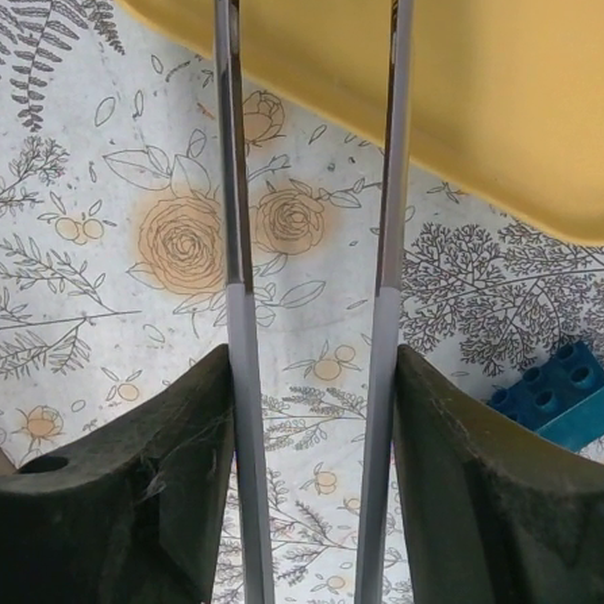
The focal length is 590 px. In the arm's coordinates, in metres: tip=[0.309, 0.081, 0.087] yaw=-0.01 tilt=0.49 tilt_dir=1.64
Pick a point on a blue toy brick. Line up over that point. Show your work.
Blue toy brick: pixel (566, 401)
Where the gripper would land: (325, 250)
Offset right in the picture ≈ 0.092 m
Offset up in the picture ≈ -0.051 m
Picture right, in the arm's axes = (cos(yaw), sin(yaw)) = (cos(-0.01), sin(-0.01)) = (1.000, -0.010)
Picture up, in the arm's axes = (-sin(yaw), cos(yaw)) = (0.010, 1.000)
Move = offset right × picture right + offset up × picture up = 0.092 × (1.000, -0.010) + (-0.051) × (0.010, 1.000) = (0.091, -0.052) m
New position = tip + move = (0.309, 0.081) + (0.091, -0.052) = (0.400, 0.029) m
Length of the move = √(0.091² + (-0.052)²) = 0.105 m
Lined up before moving (within 0.02 m)? 0.105 ≥ 0.02, so no
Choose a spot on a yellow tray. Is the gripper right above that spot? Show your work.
Yellow tray: pixel (603, 62)
Where the gripper would land: (325, 250)
Offset right in the picture ≈ 0.093 m
Offset up in the picture ≈ 0.068 m
Picture right, in the arm's axes = (cos(yaw), sin(yaw)) = (cos(-0.01), sin(-0.01)) = (1.000, -0.010)
Picture up, in the arm's axes = (-sin(yaw), cos(yaw)) = (0.010, 1.000)
Move = offset right × picture right + offset up × picture up = 0.093 × (1.000, -0.010) + 0.068 × (0.010, 1.000) = (0.094, 0.067) m
New position = tip + move = (0.309, 0.081) + (0.094, 0.067) = (0.403, 0.148) m
Length of the move = √(0.094² + 0.067²) = 0.115 m
Lined up (within 0.02 m)? 0.115 ≥ 0.02, so no
